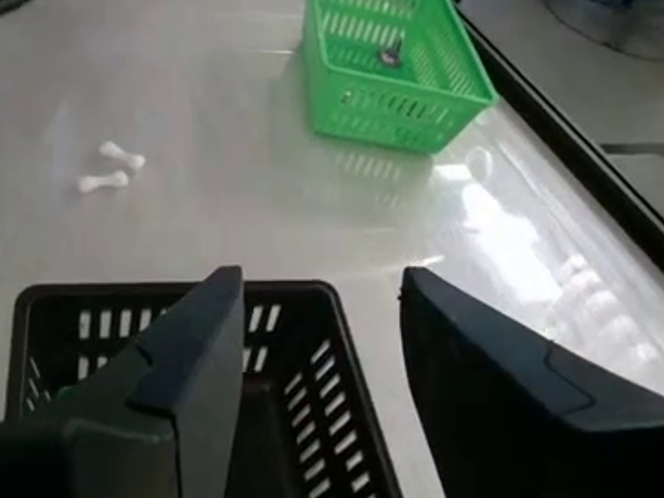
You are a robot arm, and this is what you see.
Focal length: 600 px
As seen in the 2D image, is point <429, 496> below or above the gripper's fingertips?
Below.

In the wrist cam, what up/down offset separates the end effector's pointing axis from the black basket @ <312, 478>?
4.5 inches down.

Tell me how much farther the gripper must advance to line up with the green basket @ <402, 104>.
10.2 inches.

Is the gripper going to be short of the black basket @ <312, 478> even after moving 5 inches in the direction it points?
No.

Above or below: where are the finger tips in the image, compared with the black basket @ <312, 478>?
Above.

